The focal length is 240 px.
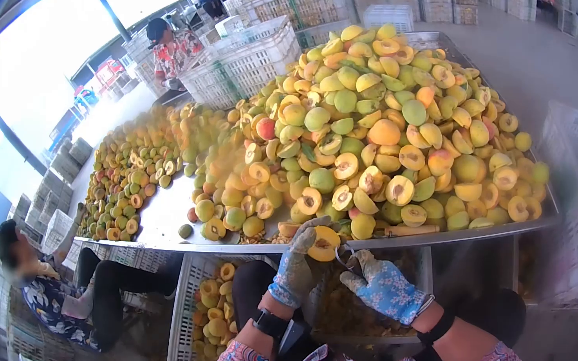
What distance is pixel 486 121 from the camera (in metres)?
0.46

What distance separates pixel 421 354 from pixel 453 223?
0.28m

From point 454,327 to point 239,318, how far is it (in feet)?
1.45

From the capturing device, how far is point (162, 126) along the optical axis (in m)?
1.17

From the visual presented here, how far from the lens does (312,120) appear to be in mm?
554

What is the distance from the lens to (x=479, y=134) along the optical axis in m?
0.42

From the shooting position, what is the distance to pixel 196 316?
0.74m

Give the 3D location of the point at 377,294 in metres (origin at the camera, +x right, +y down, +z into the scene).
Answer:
(0.125, 0.164, 0.304)

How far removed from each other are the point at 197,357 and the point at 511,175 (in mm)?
1155

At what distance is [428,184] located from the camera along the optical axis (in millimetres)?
435

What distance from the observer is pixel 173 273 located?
1.15 metres

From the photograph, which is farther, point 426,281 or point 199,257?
point 199,257

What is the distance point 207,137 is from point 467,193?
3.152 feet

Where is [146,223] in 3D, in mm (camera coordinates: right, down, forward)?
(-605, 165, 879)

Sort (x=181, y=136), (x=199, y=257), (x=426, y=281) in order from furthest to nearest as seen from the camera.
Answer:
(x=181, y=136) > (x=199, y=257) > (x=426, y=281)

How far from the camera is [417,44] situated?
3.122 feet

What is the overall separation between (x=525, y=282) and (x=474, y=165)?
1.302ft

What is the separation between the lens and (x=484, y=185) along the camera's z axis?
419mm

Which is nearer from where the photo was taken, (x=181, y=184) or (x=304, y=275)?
(x=304, y=275)

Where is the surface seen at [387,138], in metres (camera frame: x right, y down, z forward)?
(0.213, -0.095, 0.492)

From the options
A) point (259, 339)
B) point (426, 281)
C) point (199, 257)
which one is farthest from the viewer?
point (199, 257)

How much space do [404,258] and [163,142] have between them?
120.3cm
